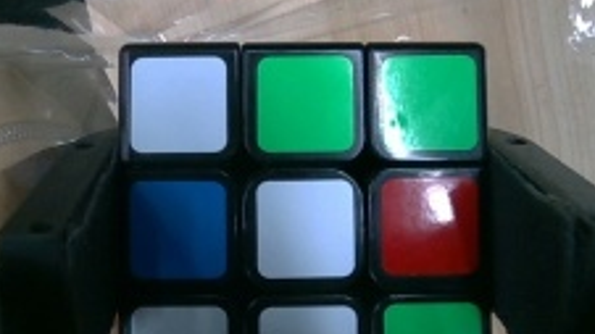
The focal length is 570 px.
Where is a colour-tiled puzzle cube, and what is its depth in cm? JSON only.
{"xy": [306, 309], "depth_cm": 8.7}
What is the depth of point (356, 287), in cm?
8.8
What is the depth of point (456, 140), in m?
0.090
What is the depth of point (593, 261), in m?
0.067
